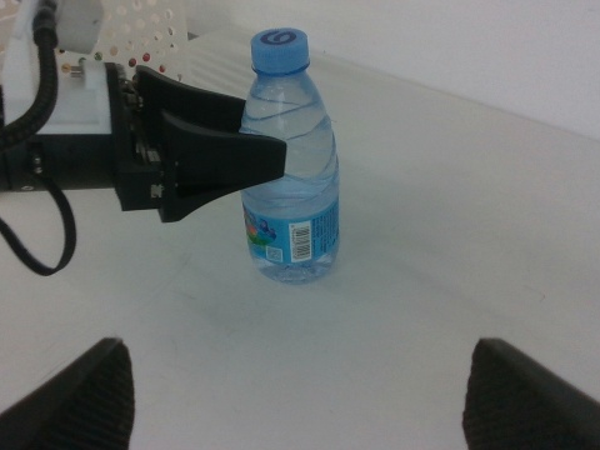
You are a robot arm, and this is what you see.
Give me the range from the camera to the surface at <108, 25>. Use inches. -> The depth is 18.9 inches.
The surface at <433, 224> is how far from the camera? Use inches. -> Approximately 17.8 inches.
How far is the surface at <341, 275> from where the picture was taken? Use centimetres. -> 41.0 centimetres or so.
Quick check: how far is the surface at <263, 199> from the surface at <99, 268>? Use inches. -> Looks like 6.3 inches.
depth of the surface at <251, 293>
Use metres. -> About 0.397 metres.
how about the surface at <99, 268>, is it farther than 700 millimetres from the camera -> nope
